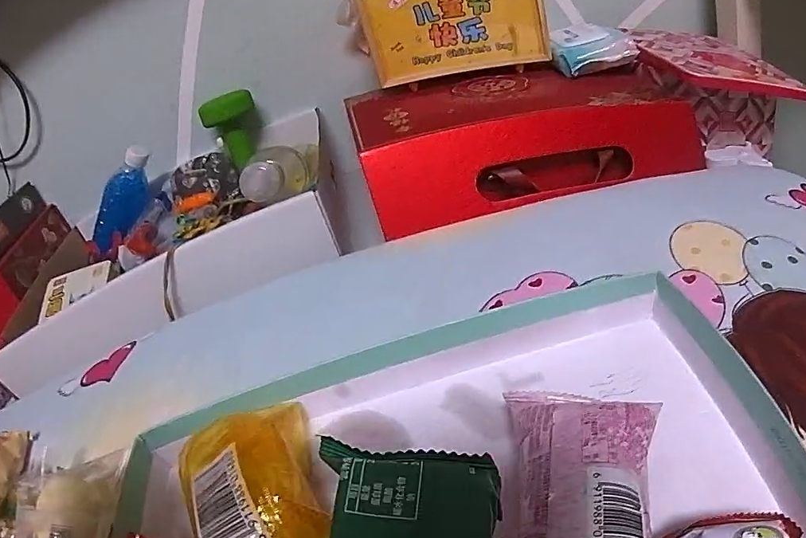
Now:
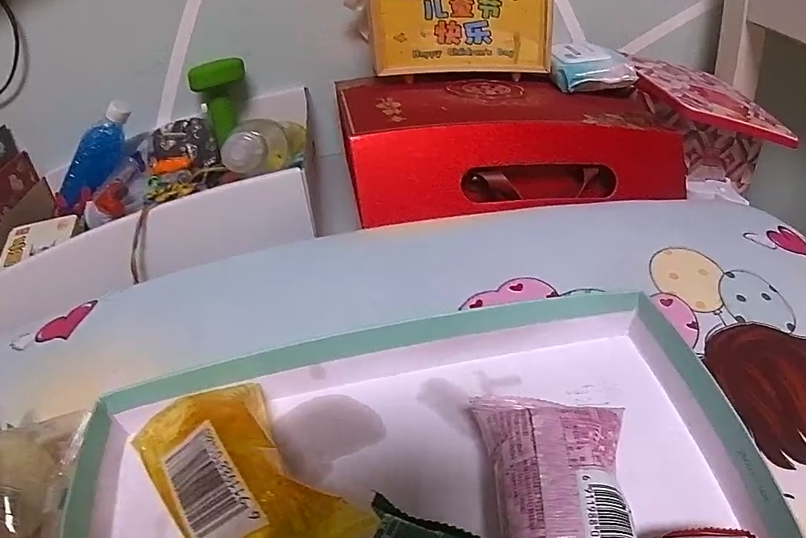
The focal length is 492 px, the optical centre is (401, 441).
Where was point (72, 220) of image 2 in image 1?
[106, 265]
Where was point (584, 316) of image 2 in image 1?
[602, 304]
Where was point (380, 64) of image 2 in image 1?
[382, 76]
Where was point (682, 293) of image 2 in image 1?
[705, 267]
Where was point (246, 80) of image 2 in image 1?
[257, 109]
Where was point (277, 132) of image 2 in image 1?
[292, 157]
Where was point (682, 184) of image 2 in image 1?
[700, 154]
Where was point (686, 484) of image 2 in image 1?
[720, 469]
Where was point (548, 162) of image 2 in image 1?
[561, 150]
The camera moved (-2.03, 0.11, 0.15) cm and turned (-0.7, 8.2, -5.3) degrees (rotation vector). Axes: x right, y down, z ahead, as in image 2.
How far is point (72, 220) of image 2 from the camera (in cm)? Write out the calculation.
Same point in image 1: (106, 265)
Lens distortion: too large to triangulate
Estimated depth ≈ 41.6 cm
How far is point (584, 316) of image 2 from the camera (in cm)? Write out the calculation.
Same point in image 1: (602, 304)
Lens distortion: too large to triangulate
Estimated depth ≈ 23.7 cm
